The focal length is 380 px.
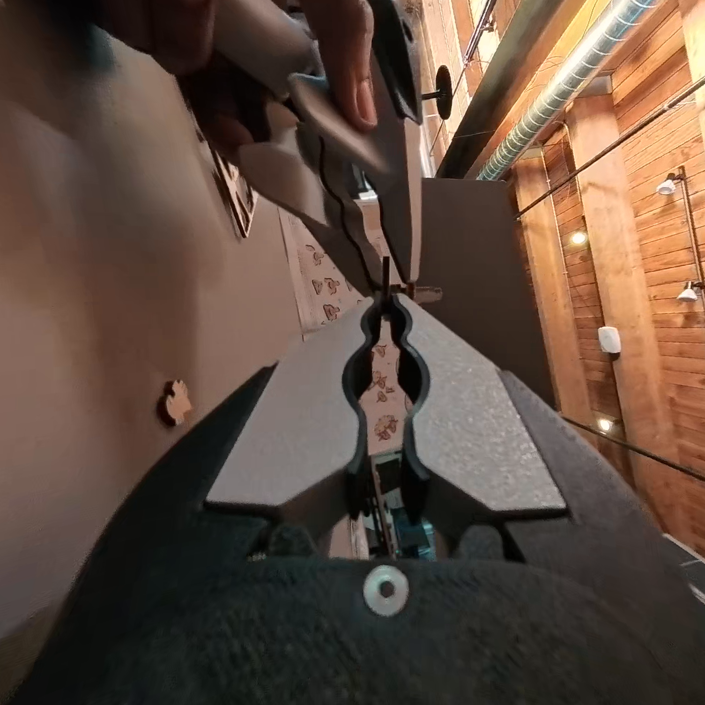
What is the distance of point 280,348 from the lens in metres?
0.349

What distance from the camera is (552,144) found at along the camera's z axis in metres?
4.067

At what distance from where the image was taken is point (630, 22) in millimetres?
1970

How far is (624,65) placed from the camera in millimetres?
2868

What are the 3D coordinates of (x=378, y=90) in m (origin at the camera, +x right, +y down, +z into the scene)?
(0.011, -0.105, 0.143)

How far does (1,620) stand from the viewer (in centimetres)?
7.5

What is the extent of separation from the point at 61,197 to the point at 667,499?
4.647 m

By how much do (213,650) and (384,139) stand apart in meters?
0.154

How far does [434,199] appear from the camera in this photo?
59.4cm

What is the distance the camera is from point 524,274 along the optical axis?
666 mm

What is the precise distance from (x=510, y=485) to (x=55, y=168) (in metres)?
0.135

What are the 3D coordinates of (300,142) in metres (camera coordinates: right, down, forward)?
(-0.022, -0.093, 0.163)

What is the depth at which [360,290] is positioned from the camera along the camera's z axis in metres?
0.165

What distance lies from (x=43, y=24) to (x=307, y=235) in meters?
0.400

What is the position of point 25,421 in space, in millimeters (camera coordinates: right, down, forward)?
(-66, 14, 86)

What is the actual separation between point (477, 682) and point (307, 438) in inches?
1.82

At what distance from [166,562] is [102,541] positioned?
1.2 cm

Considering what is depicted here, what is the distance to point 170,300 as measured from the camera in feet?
0.515
